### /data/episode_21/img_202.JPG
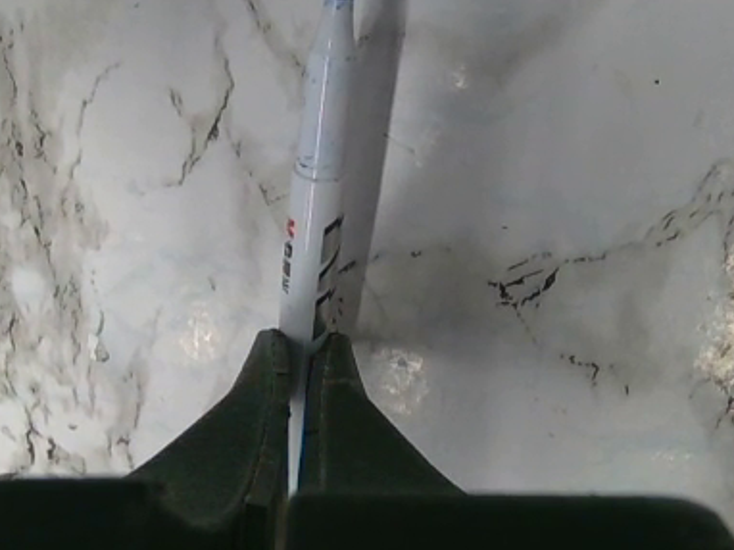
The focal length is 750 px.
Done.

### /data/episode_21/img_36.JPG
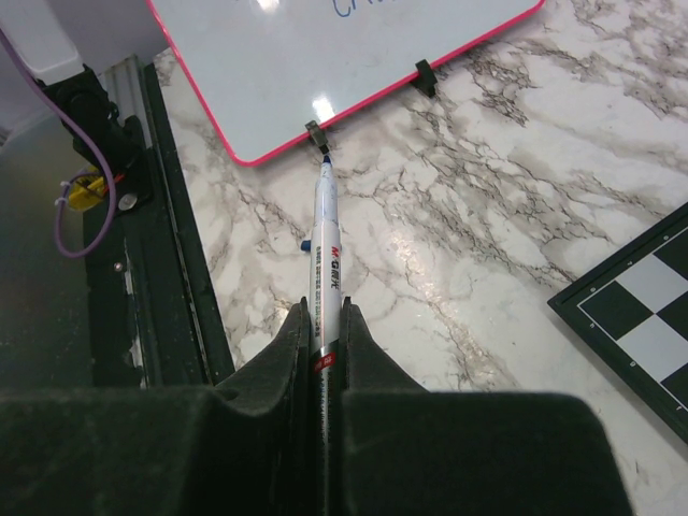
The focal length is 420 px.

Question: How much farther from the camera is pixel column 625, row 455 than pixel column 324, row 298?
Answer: About 15.6 centimeters.

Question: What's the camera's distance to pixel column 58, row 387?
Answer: About 46.4 centimeters.

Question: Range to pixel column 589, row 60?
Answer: About 45.4 centimeters.

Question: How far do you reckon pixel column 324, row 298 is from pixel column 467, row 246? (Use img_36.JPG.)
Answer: About 29.2 centimeters.

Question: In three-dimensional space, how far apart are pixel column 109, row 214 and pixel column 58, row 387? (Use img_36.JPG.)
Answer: About 21.4 centimeters.

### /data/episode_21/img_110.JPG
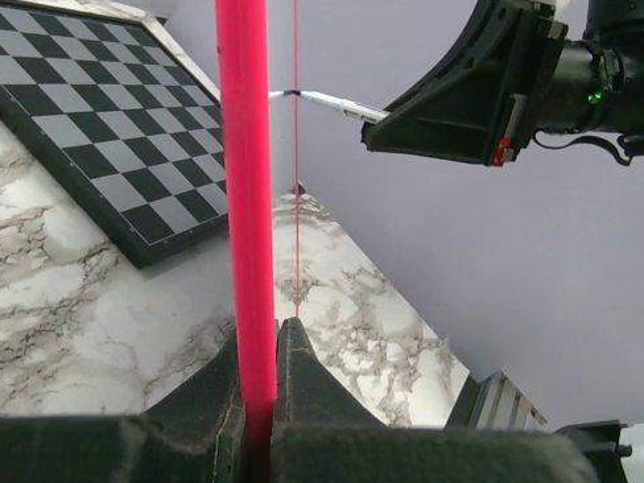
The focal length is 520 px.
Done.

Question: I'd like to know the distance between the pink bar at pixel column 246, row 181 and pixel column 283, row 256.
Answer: About 48.5 centimeters.

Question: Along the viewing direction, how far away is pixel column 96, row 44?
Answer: About 55.5 centimeters.

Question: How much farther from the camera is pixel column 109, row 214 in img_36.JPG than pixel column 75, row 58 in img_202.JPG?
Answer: 38.4 centimeters.

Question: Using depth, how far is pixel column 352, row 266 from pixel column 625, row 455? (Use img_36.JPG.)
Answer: About 26.5 centimeters.

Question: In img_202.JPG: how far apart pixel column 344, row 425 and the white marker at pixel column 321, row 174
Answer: About 4.7 centimeters.

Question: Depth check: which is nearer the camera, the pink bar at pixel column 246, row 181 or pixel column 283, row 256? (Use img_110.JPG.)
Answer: The pink bar at pixel column 246, row 181.

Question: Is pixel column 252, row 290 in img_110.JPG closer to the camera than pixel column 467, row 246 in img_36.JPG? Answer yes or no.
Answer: Yes.

